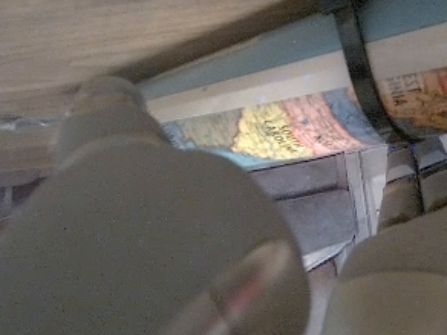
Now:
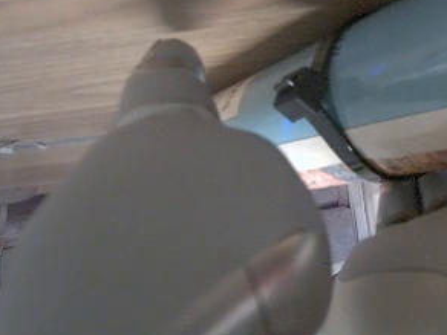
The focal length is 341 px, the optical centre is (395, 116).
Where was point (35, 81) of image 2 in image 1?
[35, 51]
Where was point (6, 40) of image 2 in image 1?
[6, 5]
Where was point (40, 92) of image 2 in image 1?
[40, 63]
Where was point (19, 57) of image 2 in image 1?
[18, 24]
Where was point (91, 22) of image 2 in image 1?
out of view
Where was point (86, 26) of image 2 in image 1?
out of view
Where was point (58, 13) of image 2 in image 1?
out of view
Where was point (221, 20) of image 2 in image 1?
out of view
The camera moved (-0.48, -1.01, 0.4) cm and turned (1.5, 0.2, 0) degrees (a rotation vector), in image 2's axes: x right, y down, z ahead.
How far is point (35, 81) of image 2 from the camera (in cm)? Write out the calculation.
Match in image 1: (35, 51)
Lens distortion: small, but non-square pixels can throw off triangulation
Estimated depth ≈ 17.0 cm
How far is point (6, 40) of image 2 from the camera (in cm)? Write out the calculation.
Match in image 1: (6, 5)
Lens distortion: small, but non-square pixels can throw off triangulation
Estimated depth ≈ 13.1 cm
